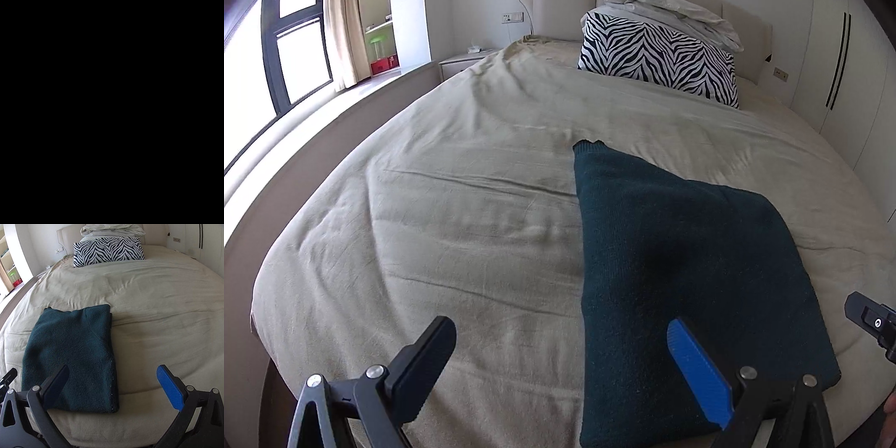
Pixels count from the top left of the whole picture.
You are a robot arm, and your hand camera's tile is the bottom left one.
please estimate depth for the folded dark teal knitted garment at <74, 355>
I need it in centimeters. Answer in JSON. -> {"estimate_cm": 19.8}
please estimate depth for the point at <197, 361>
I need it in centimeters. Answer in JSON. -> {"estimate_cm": 18.7}
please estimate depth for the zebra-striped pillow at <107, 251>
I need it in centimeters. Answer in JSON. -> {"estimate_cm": 68.7}
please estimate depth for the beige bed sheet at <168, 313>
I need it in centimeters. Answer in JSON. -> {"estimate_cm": 28.7}
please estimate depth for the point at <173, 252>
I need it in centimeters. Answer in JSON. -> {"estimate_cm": 89.5}
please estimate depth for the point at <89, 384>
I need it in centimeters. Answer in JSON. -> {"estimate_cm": 16.3}
